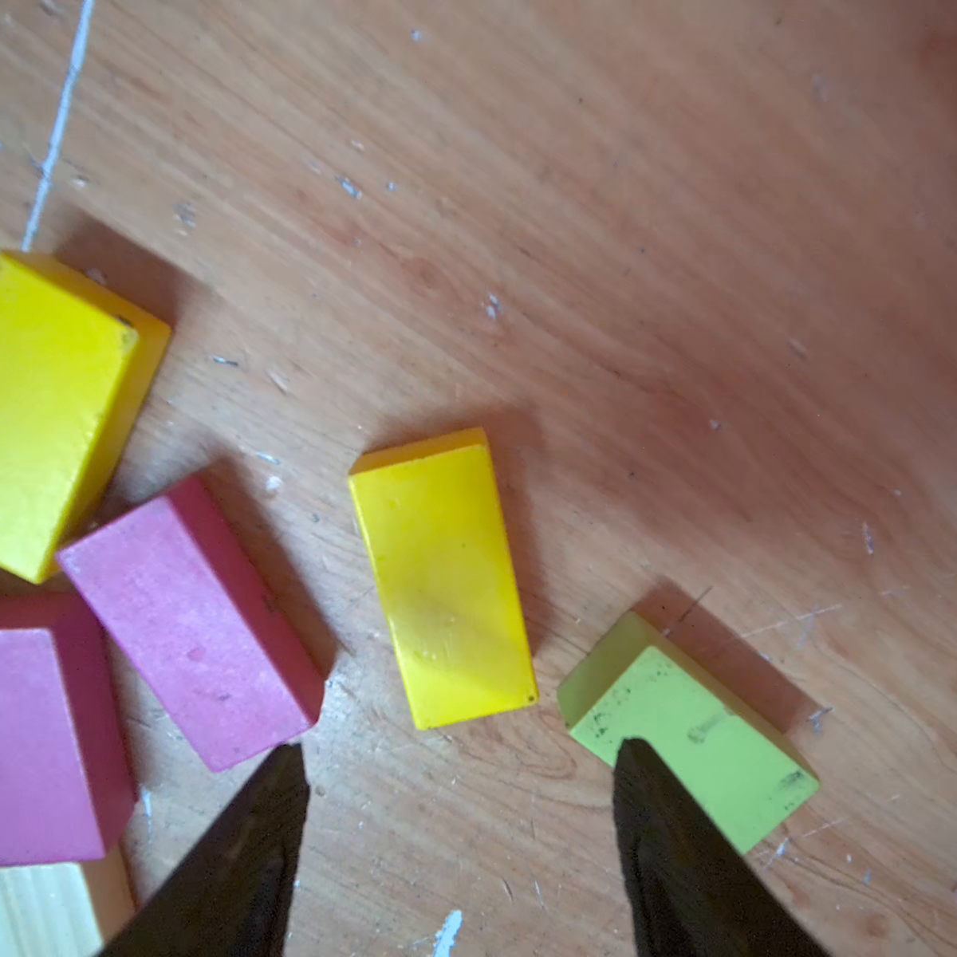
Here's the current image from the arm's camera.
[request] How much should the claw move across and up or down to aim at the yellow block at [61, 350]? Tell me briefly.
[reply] 7.9cm left and 6.1cm up in the end effector's frame.
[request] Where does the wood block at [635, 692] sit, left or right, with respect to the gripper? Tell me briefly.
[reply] Looks like right.
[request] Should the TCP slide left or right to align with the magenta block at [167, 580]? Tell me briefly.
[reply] Easy: left.
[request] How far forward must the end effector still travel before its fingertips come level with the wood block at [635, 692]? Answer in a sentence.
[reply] That'd be 2.9cm.
